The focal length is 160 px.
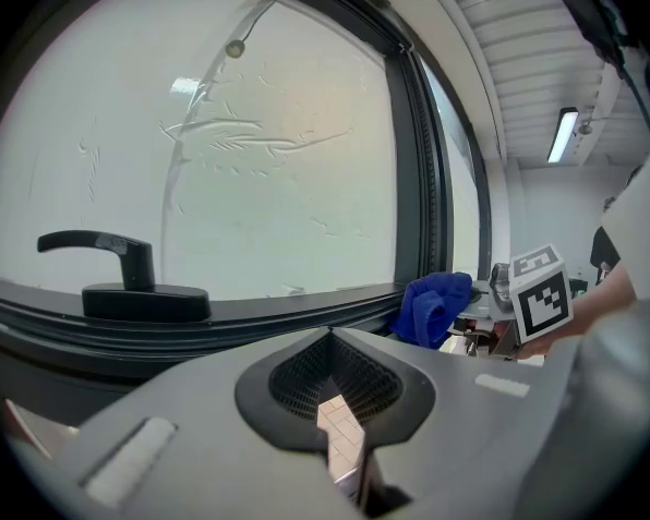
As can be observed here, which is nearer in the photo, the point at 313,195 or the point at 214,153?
the point at 214,153

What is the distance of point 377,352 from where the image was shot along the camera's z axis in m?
0.073

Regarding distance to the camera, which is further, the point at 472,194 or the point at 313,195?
the point at 472,194

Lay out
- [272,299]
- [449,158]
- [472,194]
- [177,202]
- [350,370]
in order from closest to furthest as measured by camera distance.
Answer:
[350,370] → [177,202] → [272,299] → [449,158] → [472,194]

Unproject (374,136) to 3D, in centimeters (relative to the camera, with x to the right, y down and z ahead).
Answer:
(10.5, -26.1, 28.9)

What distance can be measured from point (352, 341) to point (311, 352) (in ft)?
0.077

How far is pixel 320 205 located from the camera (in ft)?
0.751

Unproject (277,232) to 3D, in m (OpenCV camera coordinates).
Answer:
(-0.059, -0.033, 0.197)

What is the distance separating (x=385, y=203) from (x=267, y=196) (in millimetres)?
239

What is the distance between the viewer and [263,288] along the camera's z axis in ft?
0.634

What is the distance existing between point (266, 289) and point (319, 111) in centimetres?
28.4

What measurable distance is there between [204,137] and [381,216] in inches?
12.15

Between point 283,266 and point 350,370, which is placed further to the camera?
point 283,266

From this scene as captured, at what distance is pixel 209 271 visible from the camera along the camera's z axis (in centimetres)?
15.7

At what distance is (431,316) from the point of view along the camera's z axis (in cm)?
16.3

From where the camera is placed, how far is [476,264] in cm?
120.3

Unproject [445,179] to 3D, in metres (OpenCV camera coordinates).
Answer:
(0.264, -0.175, 0.288)

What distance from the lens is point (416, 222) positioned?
30.7 cm

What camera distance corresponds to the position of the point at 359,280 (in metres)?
0.287

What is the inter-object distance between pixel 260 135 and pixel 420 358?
259mm

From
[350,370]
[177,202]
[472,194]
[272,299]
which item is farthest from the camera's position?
[472,194]

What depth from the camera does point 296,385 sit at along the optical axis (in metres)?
0.072

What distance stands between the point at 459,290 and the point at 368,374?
0.578 ft
